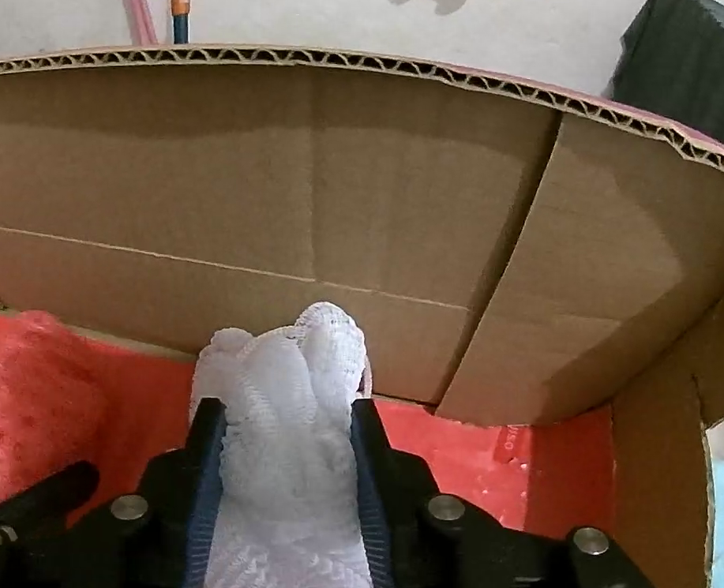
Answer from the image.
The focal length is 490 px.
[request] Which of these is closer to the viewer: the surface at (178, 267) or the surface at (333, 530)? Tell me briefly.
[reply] The surface at (333, 530), I think.
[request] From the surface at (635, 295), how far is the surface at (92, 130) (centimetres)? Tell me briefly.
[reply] approx 14.4 centimeters
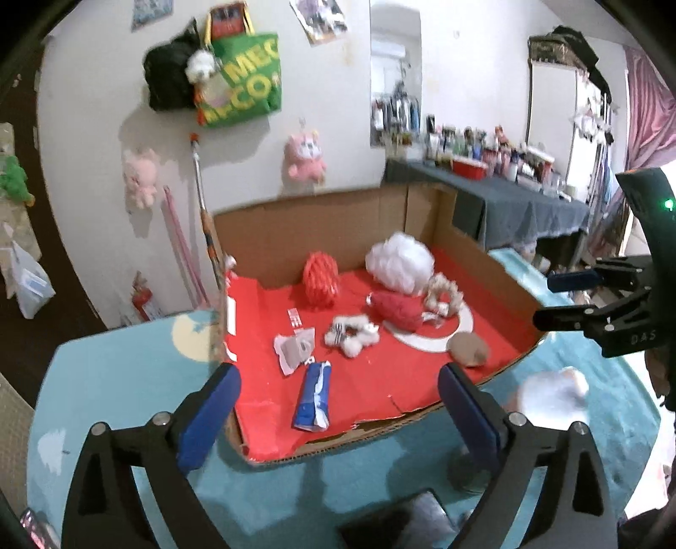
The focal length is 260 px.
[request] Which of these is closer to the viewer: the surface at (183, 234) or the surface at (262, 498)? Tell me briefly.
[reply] The surface at (262, 498), I think.
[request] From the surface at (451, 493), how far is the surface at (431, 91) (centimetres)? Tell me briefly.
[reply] approx 154.8 centimeters
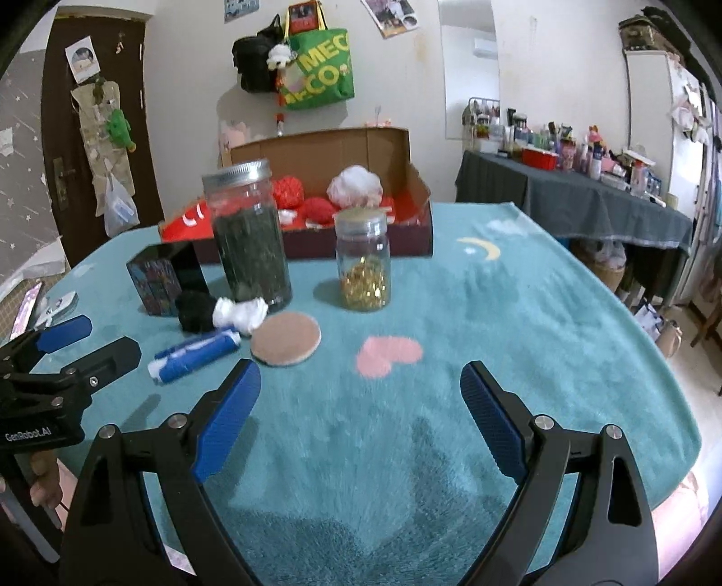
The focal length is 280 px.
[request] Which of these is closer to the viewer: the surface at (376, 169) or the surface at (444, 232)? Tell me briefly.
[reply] The surface at (444, 232), I think.
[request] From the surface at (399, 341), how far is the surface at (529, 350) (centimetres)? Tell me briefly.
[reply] approx 10.0 centimeters
